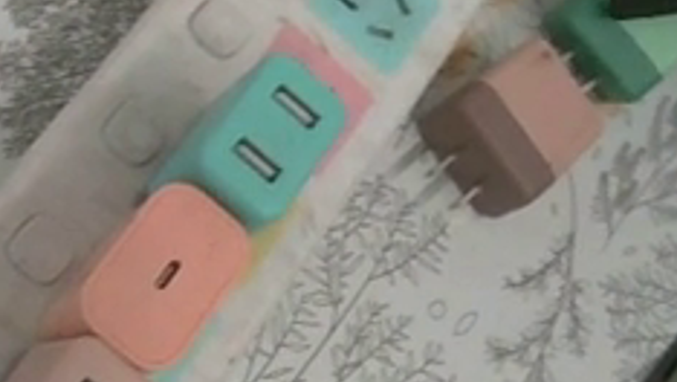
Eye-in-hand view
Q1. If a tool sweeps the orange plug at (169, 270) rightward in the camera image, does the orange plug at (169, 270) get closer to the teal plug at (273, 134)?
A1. Yes.

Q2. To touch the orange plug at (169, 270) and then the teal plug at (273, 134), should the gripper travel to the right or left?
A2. Right.

